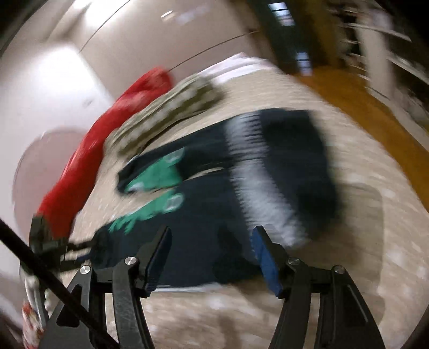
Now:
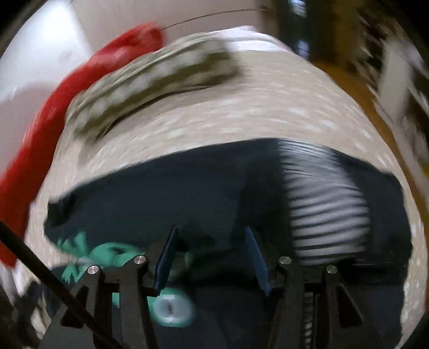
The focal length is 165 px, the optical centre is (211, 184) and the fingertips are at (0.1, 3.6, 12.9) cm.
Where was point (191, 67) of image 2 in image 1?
[189, 100]
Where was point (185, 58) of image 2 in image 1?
[184, 95]
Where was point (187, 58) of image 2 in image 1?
[185, 95]
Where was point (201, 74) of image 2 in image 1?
[196, 104]
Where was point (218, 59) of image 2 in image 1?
[205, 91]
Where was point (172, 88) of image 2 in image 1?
[180, 117]
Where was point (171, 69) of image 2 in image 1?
[177, 104]
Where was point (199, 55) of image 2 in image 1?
[192, 91]
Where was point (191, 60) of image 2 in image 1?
[188, 95]
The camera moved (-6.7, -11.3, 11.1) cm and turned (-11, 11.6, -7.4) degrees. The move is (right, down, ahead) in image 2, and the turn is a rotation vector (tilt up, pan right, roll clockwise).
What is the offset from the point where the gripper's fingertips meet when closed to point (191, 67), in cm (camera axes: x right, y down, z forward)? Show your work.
Same point in image 1: (189, 100)
Lens distortion: significant, but it mostly cancels in the depth
Corrected for the turn = (189, 100) rotated by (11, -11.6, 7.4) degrees = (164, 45)
Shift in x = 164 - 191 = -27 px
Pixels from centre = 164 - 211 = -47 px
Depth = (focal length * move right - pixels from centre * move ahead) / shift = (165 * (-6.7) - (-47) * 11.1) / (-27) = (-1105.5 - (-521.7)) / (-27) = -583.8 / (-27) = 21.6 cm
Right of the camera ~ -3.2 cm
Down from the camera ~ -19.0 cm
Offset = (right, down, depth) - fingertips = (-3.2, -19.0, 21.6) - (0.1, 3.6, 12.9) = (-3.3, -22.6, 8.7) cm
Would closing now pinch that exact spot? no
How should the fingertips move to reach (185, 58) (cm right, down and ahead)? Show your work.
Same point in image 1: (184, 95)
Lens distortion: too large to triangulate
Depth by eye ~ 20.9 cm
Right of the camera ~ -4.3 cm
Down from the camera ~ -20.6 cm
Offset = (right, down, depth) - fingertips = (-4.3, -20.6, 20.9) - (0.1, 3.6, 12.9) = (-4.4, -24.2, 8.0) cm
Would closing now pinch that exact spot? no
